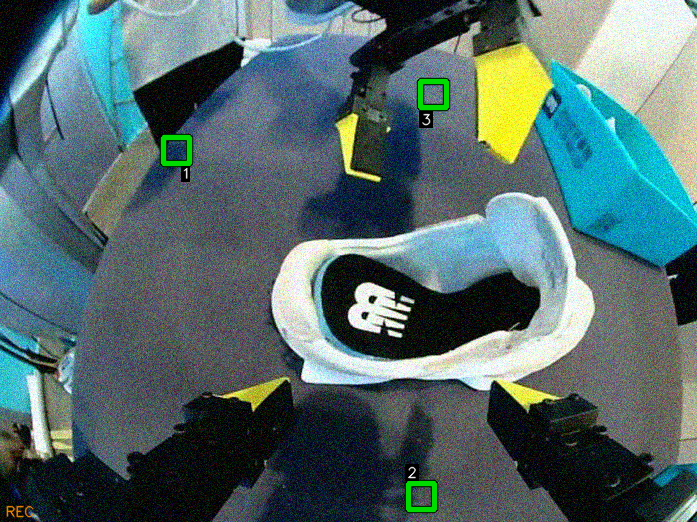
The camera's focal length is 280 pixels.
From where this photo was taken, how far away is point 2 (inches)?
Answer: Approx. 6.4 inches.
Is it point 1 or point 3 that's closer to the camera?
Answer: Point 1.
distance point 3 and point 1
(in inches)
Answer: Approx. 17.6 inches.
